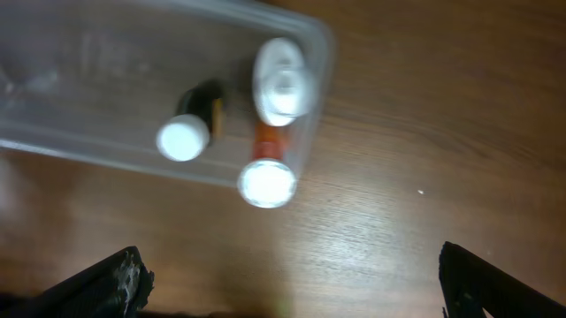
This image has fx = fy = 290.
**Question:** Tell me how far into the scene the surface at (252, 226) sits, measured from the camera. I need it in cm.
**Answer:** 36.2 centimetres

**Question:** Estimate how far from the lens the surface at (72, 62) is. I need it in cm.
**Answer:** 28.3 centimetres

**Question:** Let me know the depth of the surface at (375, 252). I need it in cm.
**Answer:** 38.6 centimetres

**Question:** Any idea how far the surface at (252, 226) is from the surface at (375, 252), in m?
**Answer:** 0.170 metres

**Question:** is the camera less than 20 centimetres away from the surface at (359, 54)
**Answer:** No

